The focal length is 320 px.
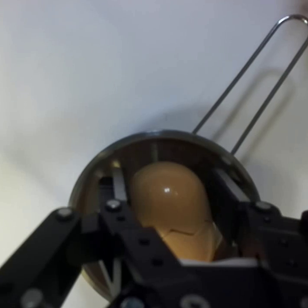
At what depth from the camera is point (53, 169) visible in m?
0.19

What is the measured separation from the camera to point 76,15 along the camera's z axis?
182 mm

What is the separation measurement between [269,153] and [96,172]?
99 mm

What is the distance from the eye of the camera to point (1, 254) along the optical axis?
7.86 inches

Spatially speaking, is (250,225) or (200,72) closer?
(250,225)

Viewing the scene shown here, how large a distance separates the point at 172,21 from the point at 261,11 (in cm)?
4.7

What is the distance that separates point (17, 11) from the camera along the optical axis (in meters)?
0.18

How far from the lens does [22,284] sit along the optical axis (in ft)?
0.27

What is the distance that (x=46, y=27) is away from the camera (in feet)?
0.60

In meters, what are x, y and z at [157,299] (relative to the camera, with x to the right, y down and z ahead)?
(0.001, 0.035, 0.078)

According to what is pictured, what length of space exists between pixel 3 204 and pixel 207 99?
14.3cm

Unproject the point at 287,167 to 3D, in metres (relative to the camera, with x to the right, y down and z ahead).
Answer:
(0.074, 0.008, 0.194)

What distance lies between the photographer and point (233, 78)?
7.42 inches

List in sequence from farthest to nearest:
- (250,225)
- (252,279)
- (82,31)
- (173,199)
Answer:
(82,31)
(173,199)
(250,225)
(252,279)

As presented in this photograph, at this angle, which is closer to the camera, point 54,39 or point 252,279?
point 252,279

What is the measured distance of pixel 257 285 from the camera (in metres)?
0.10

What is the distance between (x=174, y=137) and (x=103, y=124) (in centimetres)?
4.3

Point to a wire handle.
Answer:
(272, 93)
